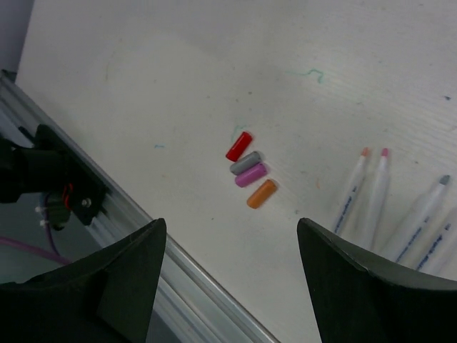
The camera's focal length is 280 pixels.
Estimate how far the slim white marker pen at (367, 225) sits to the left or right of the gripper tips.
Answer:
107 millimetres to the right
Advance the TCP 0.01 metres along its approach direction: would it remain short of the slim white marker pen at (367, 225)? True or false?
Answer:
true
